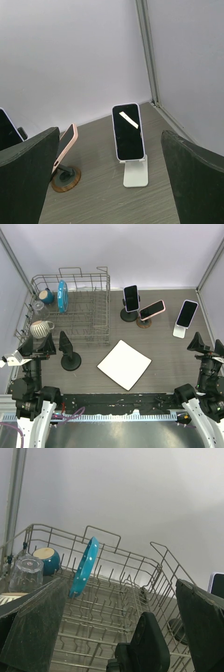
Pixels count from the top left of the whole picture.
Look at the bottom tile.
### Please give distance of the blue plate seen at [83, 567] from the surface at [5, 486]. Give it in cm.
Best guess: 37.9 cm.

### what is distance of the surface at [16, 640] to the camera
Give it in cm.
The camera is 8.2 cm from the surface at [16, 640].

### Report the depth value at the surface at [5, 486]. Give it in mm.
About 603 mm from the camera.

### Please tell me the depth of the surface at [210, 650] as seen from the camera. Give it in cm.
8.9 cm or so.

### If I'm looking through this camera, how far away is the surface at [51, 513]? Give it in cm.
Approximately 70.5 cm.

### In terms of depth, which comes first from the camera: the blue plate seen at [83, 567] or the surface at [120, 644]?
The nearer one is the surface at [120, 644].

